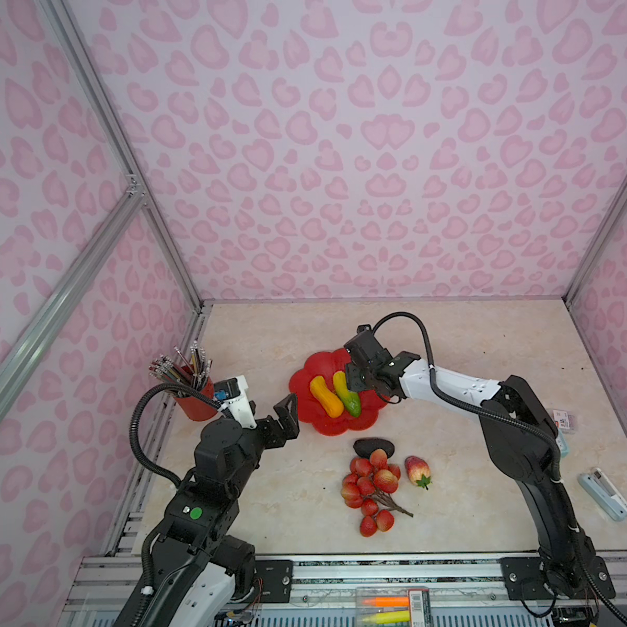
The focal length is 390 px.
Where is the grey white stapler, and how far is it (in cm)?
(595, 482), 84.8 cm
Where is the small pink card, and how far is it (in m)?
(561, 420), 0.940 m
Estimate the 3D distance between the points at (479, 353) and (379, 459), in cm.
46.9
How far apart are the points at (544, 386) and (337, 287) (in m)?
0.66
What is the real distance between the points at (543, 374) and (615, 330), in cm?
24.0
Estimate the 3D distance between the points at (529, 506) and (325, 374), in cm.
57.9
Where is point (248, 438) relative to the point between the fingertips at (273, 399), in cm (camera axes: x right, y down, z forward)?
-1.3, 4.4, -11.7
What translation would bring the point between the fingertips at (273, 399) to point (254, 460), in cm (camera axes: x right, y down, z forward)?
0.0, 7.6, -12.9
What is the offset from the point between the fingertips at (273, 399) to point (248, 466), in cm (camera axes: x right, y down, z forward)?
-0.5, 8.0, -14.7
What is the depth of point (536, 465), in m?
0.56
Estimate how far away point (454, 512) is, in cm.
83.2
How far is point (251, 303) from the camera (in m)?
1.24
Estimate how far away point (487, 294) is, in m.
1.26
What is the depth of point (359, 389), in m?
0.88
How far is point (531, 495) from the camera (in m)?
0.61
